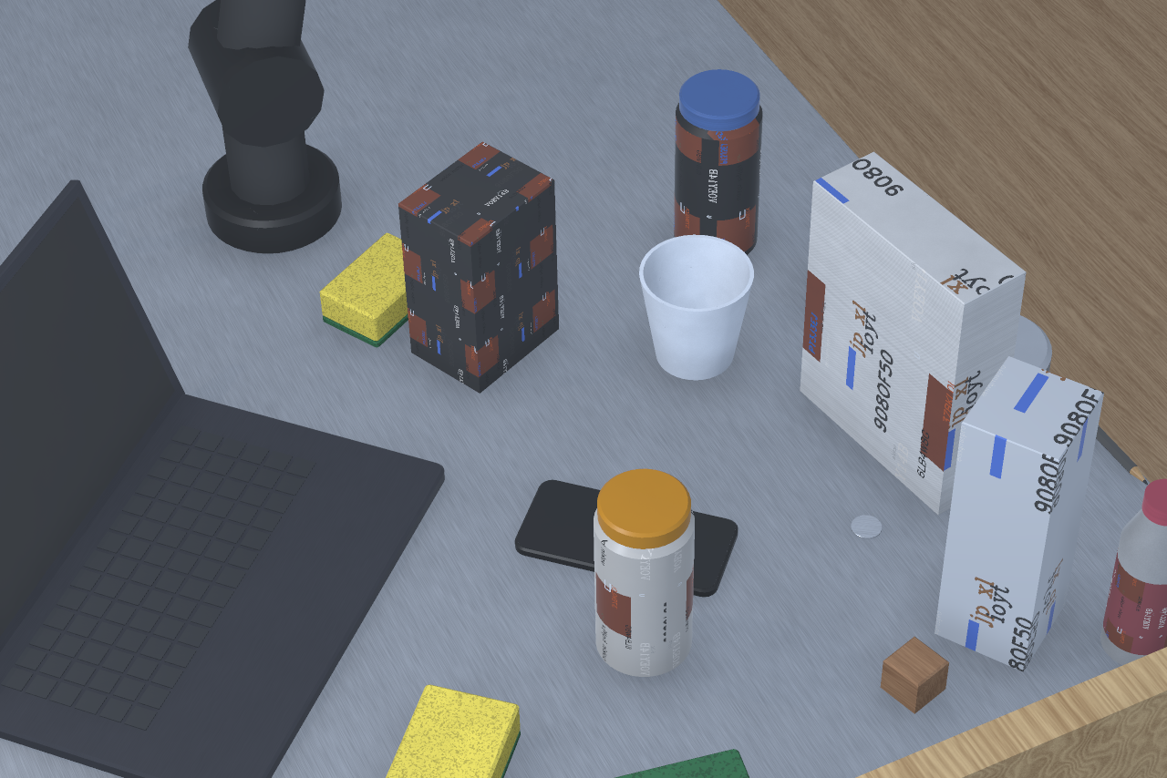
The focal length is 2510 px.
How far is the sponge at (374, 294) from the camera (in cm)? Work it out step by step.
Actual size ≈ 6.3 cm
Opposite edges: (349, 266), (401, 324)
Size in pixels = √((401 - 349)² + (324 - 266)²) = 78 px
Depth = focal length · actual size / size in pixels = 2510 · 6.3 / 78 = 202.7 cm
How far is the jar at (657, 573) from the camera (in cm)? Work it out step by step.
Actual size ≈ 6.5 cm
Opposite edges: (594, 573), (693, 573)
Size in pixels = 693 - 594 = 99 px
Depth = focal length · actual size / size in pixels = 2510 · 6.5 / 99 = 164.8 cm
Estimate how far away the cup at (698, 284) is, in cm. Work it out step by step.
Actual size ≈ 10.8 cm
Opposite edges: (689, 235), (716, 375)
Size in pixels = √((716 - 689)² + (375 - 235)²) = 143 px
Depth = focal length · actual size / size in pixels = 2510 · 10.8 / 143 = 189.6 cm
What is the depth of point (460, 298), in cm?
185.7
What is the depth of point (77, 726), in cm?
167.9
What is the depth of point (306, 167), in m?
2.03
